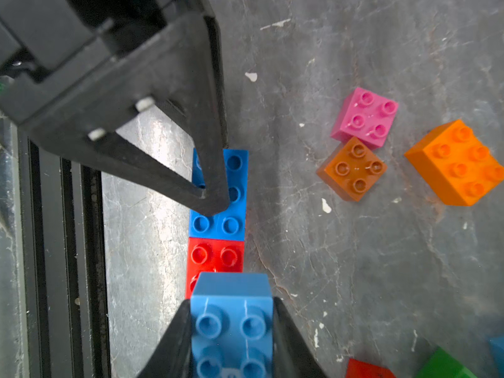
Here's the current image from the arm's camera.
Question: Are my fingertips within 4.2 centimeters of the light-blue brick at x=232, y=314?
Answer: yep

